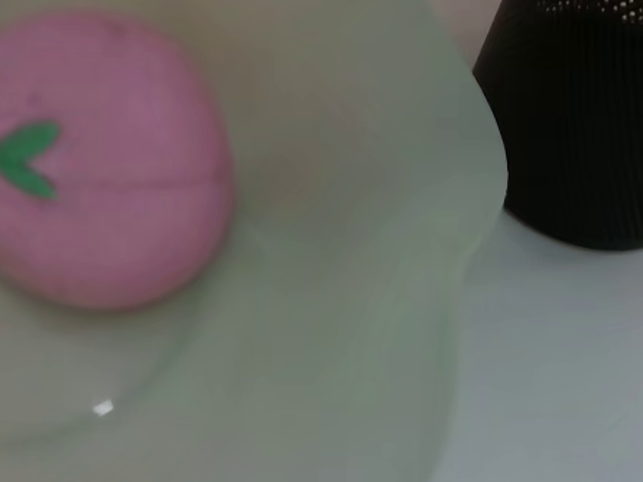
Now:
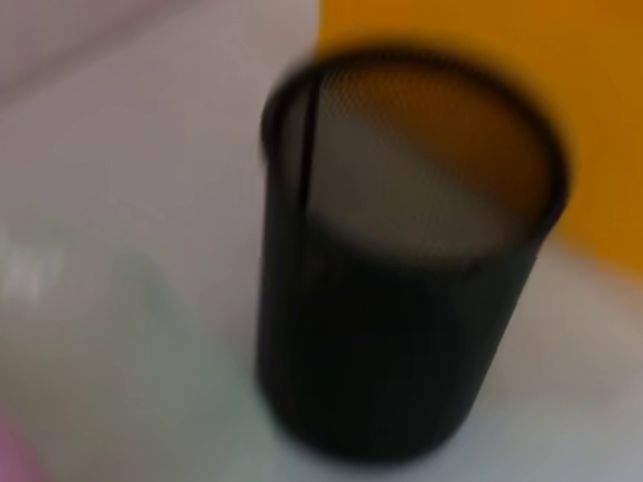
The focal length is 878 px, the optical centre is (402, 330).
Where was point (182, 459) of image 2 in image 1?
[350, 216]
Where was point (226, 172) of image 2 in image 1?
out of view
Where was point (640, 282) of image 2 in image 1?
out of view
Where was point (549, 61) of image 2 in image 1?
out of view
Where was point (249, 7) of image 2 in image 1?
out of view
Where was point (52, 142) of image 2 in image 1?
out of view
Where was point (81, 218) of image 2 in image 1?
out of view
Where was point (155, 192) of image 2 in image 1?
out of view
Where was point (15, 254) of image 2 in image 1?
out of view
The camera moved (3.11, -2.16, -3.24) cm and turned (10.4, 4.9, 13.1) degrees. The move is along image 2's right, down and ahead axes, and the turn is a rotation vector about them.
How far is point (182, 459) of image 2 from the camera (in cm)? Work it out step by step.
Same point in image 1: (350, 216)
Lens distortion: small
With the camera's turn undone = (350, 216) rotated by (-10.4, -4.9, -13.1) degrees = (269, 398)
Parallax in x = 269 - 182 = 87 px
Pixels from centre = 269 - 402 = -133 px
Depth = (focal length * move right - pixels from centre * move ahead) / parallax = (878 * 3.11 - (-133) * (-3.24)) / 87 = (2730.58 - 430.92) / 87 = 2299.66 / 87 = 26.4 cm
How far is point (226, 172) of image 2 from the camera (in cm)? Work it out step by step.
Same point in image 1: out of view, so can't triangulate
Estimated depth ≈ 33.9 cm
